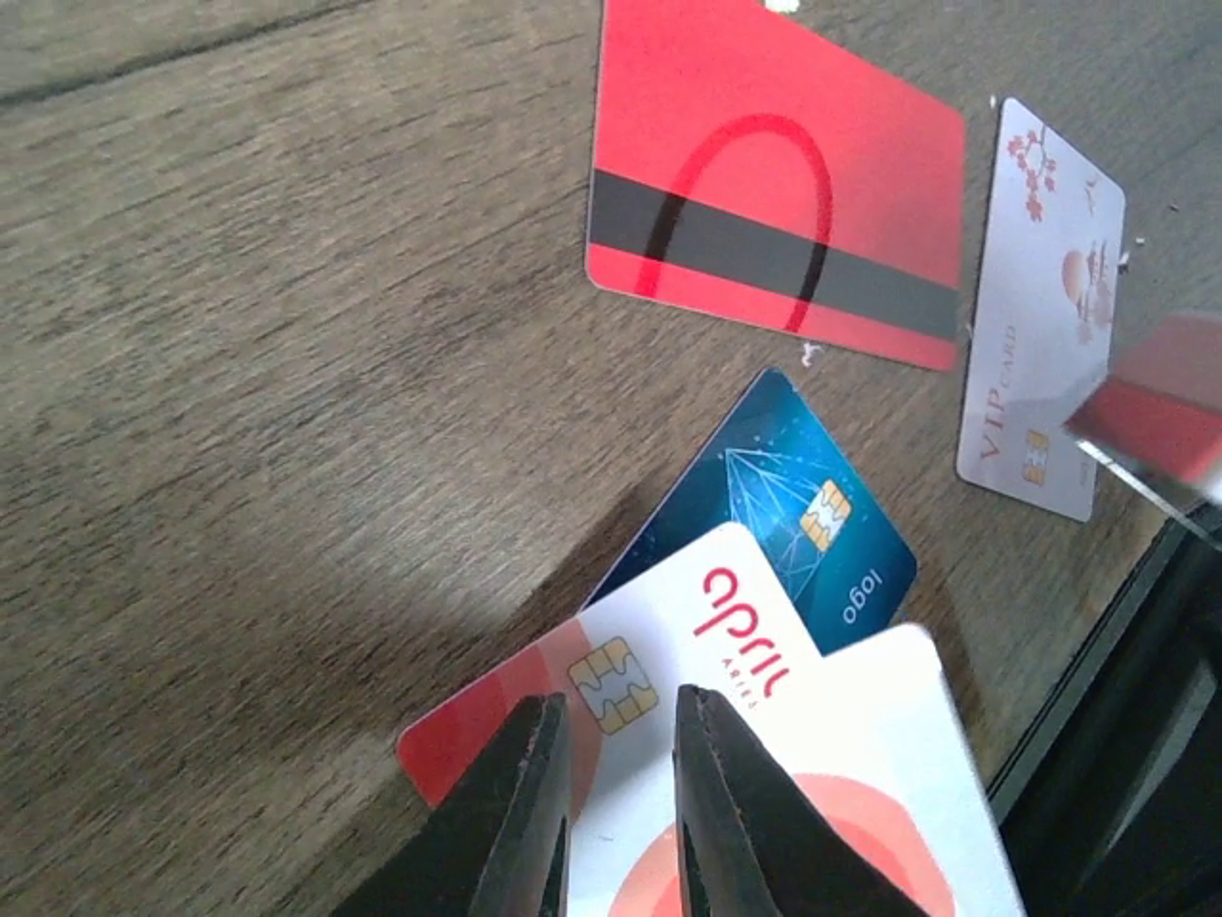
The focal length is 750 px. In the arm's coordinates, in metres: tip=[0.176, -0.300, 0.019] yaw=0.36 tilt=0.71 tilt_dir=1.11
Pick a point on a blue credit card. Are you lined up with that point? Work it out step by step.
Blue credit card: pixel (770, 472)
Going straight down, the gripper lands at: (600, 725)
Gap right in the picture ≈ 0.036 m
Gap up in the picture ≈ 0.034 m
Picture right, in the arm's axes = (cos(yaw), sin(yaw)) = (cos(0.36), sin(0.36)) = (0.936, 0.352)
Picture up, in the arm's axes = (-sin(yaw), cos(yaw)) = (-0.352, 0.936)
Move = gap right × picture right + gap up × picture up = 0.036 × (0.936, 0.352) + 0.034 × (-0.352, 0.936) = (0.022, 0.044) m
Goal = tip + move = (0.176, -0.300) + (0.022, 0.044) = (0.198, -0.256) m
Distance to move = √(0.022² + 0.044²) = 0.049 m
Lined up (within 0.02 m)? 0.049 ≥ 0.02, so no
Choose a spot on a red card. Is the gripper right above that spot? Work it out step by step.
Red card: pixel (778, 182)
Going straight down, the gripper lands at: (600, 725)
Gap right in the picture ≈ 0.039 m
Gap up in the picture ≈ 0.084 m
Picture right, in the arm's axes = (cos(yaw), sin(yaw)) = (cos(0.36), sin(0.36)) = (0.936, 0.352)
Picture up, in the arm's axes = (-sin(yaw), cos(yaw)) = (-0.352, 0.936)
Move = gap right × picture right + gap up × picture up = 0.039 × (0.936, 0.352) + 0.084 × (-0.352, 0.936) = (0.007, 0.092) m
Goal = tip + move = (0.176, -0.300) + (0.007, 0.092) = (0.183, -0.208) m
Distance to move = √(0.007² + 0.092²) = 0.092 m
Lined up (within 0.02 m)? 0.092 ≥ 0.02, so no
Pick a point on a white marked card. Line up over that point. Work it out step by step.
White marked card: pixel (1045, 297)
Going straight down, the gripper lands at: (600, 725)
Gap right in the picture ≈ 0.122 m
Gap up in the picture ≈ 0.074 m
Picture right, in the arm's axes = (cos(yaw), sin(yaw)) = (cos(0.36), sin(0.36)) = (0.936, 0.352)
Picture up, in the arm's axes = (-sin(yaw), cos(yaw)) = (-0.352, 0.936)
Move = gap right × picture right + gap up × picture up = 0.122 × (0.936, 0.352) + 0.074 × (-0.352, 0.936) = (0.088, 0.112) m
Goal = tip + move = (0.176, -0.300) + (0.088, 0.112) = (0.264, -0.188) m
Distance to move = √(0.088² + 0.112²) = 0.142 m
Lined up before moving (within 0.02 m)? 0.142 ≥ 0.02, so no
